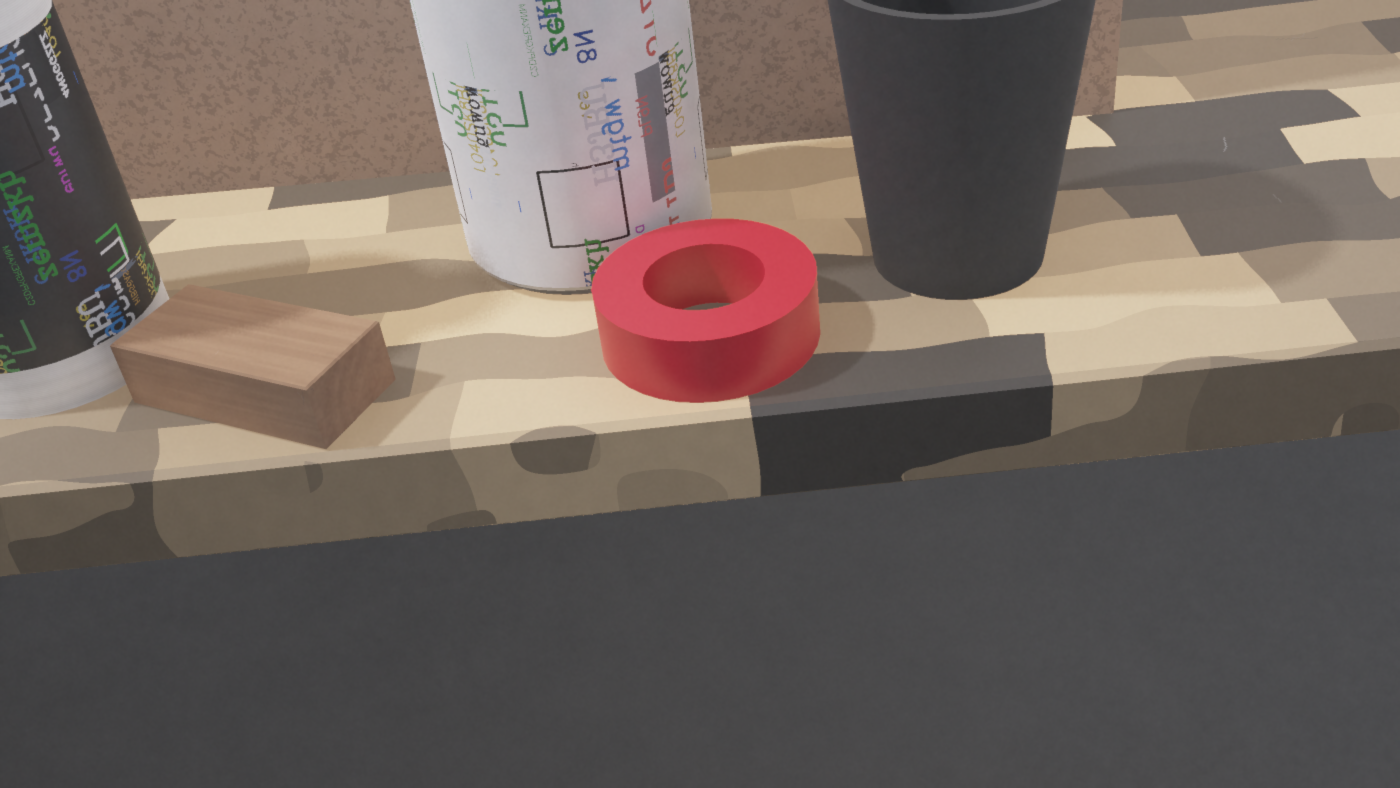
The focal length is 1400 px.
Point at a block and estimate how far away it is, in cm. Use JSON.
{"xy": [256, 364], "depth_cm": 35.0}
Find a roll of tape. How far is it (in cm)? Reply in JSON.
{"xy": [710, 339], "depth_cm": 34.0}
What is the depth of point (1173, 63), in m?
0.476
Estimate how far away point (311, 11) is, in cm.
43.4
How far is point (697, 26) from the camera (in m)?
0.436
